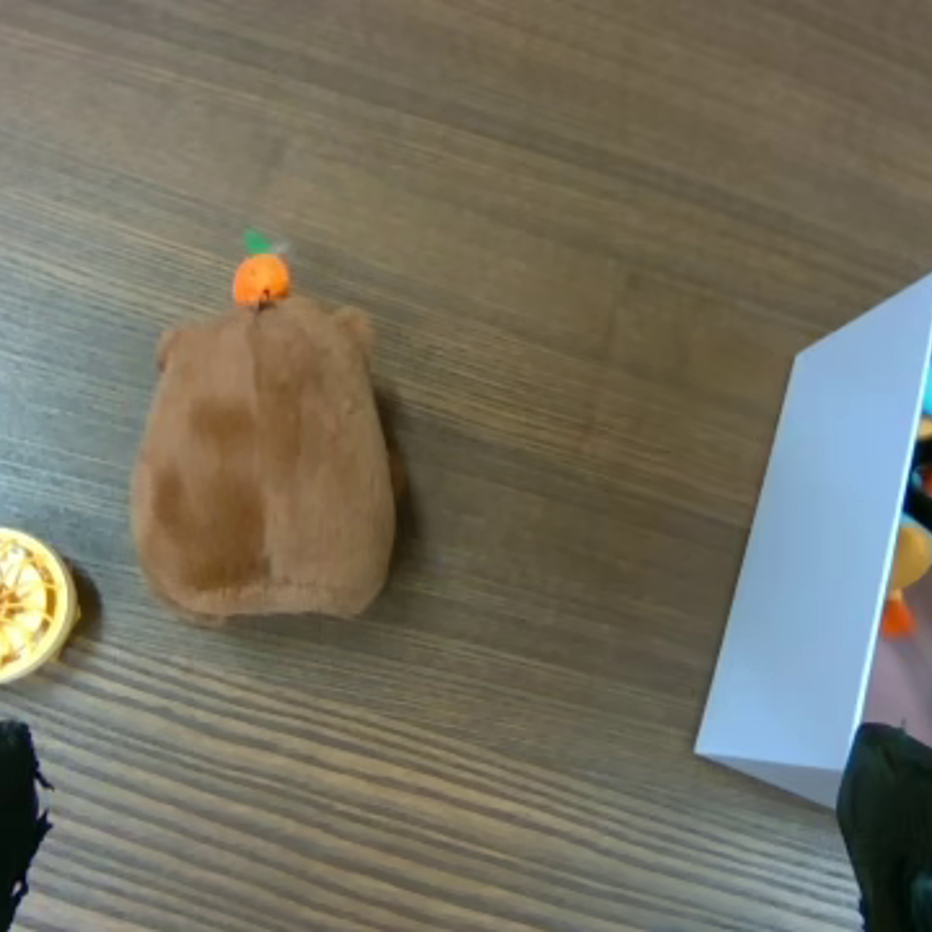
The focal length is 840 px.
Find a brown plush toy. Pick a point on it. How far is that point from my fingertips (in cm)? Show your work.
Where the fingertips would meet: pixel (437, 766), depth ≈ 9.5 cm
Brown plush toy: pixel (262, 475), depth ≈ 24.8 cm
Ahead = object depth - fingertip depth = 24.8 - 9.5 = 15.3 cm
Right of the fingertips ≈ -5.3 cm
Down from the fingertips ≈ -3.2 cm
Straight-line distance = √(ahead² + right² + down²) = √(15.3² + (-5.3)² + (-3.2)²) = 16.5 cm
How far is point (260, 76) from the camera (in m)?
0.37
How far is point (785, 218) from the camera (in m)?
0.41
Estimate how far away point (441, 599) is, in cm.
32.8
